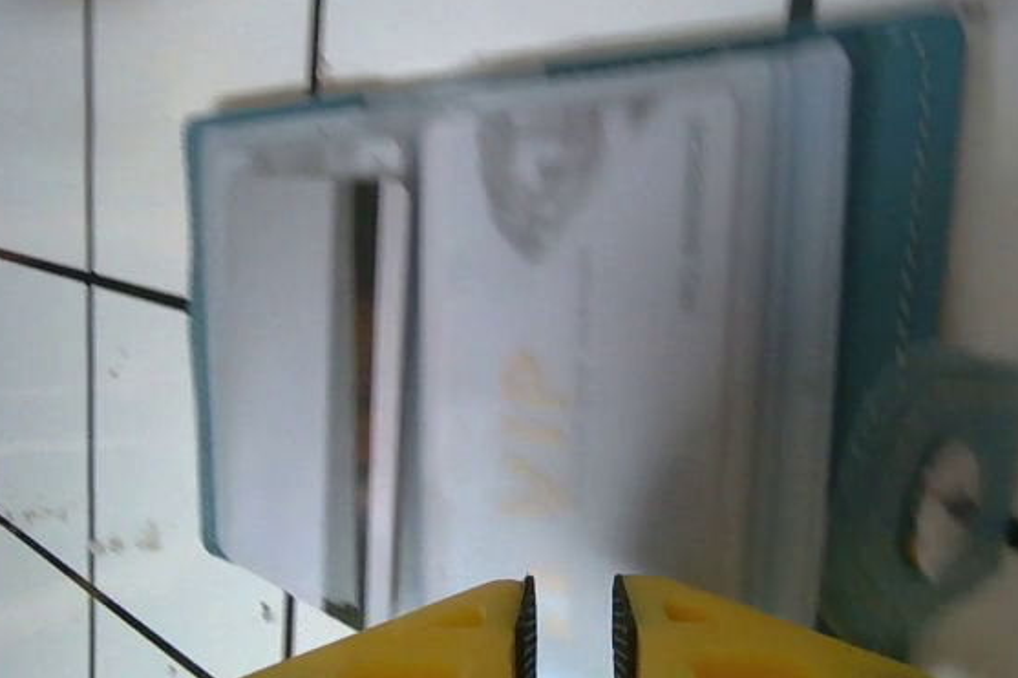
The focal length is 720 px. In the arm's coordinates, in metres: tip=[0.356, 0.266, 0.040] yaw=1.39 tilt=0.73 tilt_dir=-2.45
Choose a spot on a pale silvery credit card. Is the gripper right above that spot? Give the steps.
Pale silvery credit card: at (576, 324)
Spot straight below the gripper: (647, 573)
Gap right in the image ≈ -0.012 m
Gap up in the image ≈ 0.038 m
Image right, in the arm's axes = (cos(yaw), sin(yaw)) = (cos(1.39), sin(1.39)) = (0.180, 0.984)
Image up, in the arm's axes = (-sin(yaw), cos(yaw)) = (-0.984, 0.180)
Move = gap right × image right + gap up × image up = -0.012 × (0.180, 0.984) + 0.038 × (-0.984, 0.180) = (-0.040, -0.005) m
New position = tip + move = (0.356, 0.266) + (-0.040, -0.005) = (0.316, 0.261) m
Distance to move = √((-0.040)² + (-0.005)²) = 0.040 m
Lined up (within 0.02 m)? 0.040 ≥ 0.02, so no
